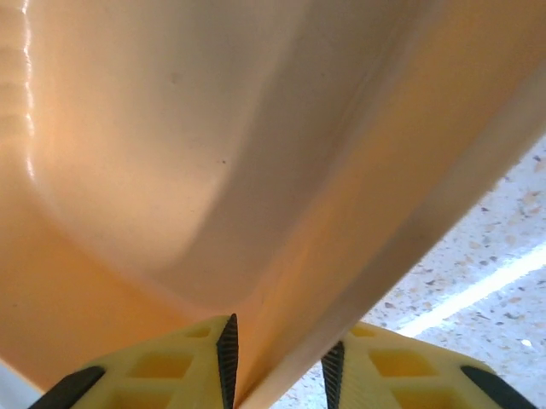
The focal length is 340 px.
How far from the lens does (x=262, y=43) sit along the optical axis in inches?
3.97

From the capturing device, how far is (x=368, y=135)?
3.87 inches

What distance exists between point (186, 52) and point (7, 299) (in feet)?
0.422

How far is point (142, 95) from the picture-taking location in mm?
124

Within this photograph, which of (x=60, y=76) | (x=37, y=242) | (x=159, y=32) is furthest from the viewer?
(x=37, y=242)

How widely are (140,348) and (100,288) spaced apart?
0.110 metres

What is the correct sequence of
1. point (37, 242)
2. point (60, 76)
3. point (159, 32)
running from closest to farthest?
point (159, 32) → point (60, 76) → point (37, 242)

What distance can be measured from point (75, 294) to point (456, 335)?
167 mm

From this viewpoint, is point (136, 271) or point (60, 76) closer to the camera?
point (60, 76)

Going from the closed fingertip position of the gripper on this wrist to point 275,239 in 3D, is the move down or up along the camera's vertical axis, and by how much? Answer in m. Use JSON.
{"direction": "up", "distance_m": 0.022}

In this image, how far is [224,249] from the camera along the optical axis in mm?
144

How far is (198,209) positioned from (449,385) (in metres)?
0.107

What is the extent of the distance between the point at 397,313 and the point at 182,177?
102 millimetres

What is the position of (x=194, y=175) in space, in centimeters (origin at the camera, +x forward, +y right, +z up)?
(13.1, -3.1, 1.3)

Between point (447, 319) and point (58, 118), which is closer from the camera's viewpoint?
point (447, 319)

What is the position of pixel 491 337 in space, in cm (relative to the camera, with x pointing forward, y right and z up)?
(12.1, 8.0, -4.8)

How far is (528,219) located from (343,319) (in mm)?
76

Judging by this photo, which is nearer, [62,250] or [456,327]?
[456,327]

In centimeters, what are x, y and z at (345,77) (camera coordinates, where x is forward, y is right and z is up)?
(9.6, 2.1, 3.8)

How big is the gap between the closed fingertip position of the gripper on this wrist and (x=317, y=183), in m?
0.050

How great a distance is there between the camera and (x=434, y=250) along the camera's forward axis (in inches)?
4.52

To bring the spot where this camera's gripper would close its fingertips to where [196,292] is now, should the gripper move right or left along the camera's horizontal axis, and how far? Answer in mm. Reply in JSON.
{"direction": "left", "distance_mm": 39}

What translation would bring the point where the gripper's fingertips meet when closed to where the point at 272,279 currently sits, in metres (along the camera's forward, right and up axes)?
(0.046, -0.002, 0.005)

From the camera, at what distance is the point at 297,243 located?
126mm

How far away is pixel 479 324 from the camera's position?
0.396 feet

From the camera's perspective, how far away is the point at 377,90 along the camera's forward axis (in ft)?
0.308

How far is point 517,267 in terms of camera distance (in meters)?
0.107
